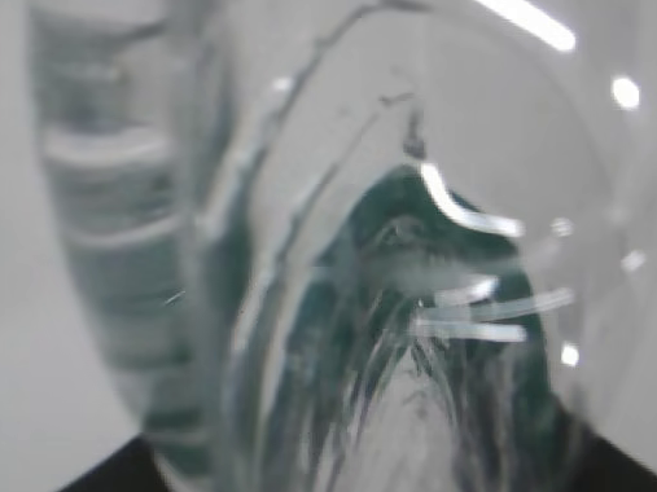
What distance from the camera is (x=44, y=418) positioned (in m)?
0.307

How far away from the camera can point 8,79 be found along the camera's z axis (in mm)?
259

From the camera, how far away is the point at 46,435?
309 millimetres

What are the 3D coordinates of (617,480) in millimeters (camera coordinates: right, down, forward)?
(32, 26, 71)

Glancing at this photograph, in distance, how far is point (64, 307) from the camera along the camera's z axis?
1.012 feet

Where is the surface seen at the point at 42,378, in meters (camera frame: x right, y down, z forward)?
(-0.129, 0.060, 0.301)

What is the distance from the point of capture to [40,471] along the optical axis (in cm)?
30.9

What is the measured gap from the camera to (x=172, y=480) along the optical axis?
0.077 metres

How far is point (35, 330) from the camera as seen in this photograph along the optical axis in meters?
0.293

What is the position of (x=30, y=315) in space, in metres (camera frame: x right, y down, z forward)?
(-0.129, 0.030, 0.289)

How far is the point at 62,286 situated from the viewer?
30.5 cm

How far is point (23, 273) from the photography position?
282 mm
